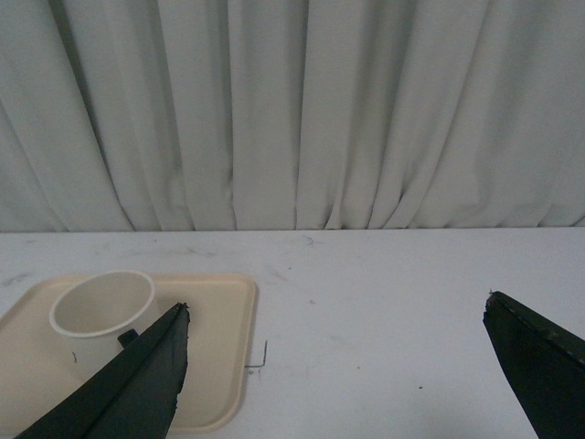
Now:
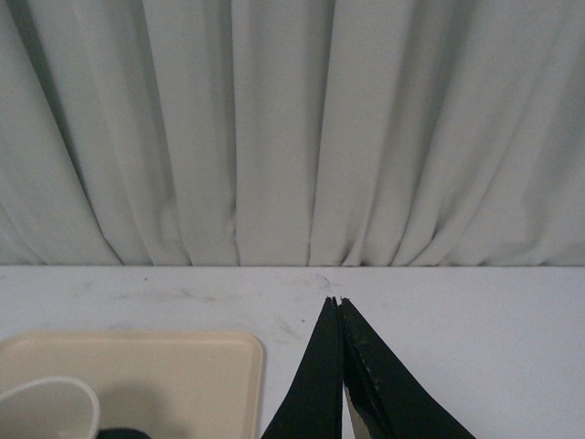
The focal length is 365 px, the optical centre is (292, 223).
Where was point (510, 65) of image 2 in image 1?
[448, 50]
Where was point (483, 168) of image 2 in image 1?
[436, 137]
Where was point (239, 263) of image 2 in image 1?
[235, 228]
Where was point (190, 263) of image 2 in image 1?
[193, 229]
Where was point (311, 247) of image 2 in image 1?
[297, 210]
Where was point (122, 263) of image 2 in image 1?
[134, 230]
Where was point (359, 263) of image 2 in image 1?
[340, 227]
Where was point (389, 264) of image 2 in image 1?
[366, 227]
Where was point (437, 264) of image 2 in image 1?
[407, 227]
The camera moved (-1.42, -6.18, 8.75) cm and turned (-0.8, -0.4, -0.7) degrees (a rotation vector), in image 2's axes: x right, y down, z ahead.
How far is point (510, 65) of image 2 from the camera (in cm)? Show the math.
In image 1: (448, 50)
Lens distortion: small
With the camera's turn undone = (448, 50) rotated by (0.8, 0.4, 0.7) degrees = (454, 45)
Disparity in x = 454 - 510 = -56 px
Pixels from centre = 454 - 292 = 162 px
Depth = (focal length * move right - pixels from centre * move ahead) / disparity = (365 * (-1.42) - 162 * 8.75) / (-56) = (-518.3 - 1417.5) / (-56) = -1935.8 / (-56) = 34.6 cm
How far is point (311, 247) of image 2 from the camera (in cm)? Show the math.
In image 1: (297, 210)
Lens distortion: small
With the camera's turn undone = (297, 210) rotated by (0.8, 0.4, 0.7) degrees = (300, 205)
Disparity in y = 205 - 247 = -42 px
Pixels from centre = 205 - 223 = -18 px
Depth = (focal length * move down - pixels from centre * move ahead) / disparity = (365 * (-6.18) - (-18) * 8.75) / (-42) = (-2255.7 - (-157.5)) / (-42) = -2098.2 / (-42) = 50.0 cm
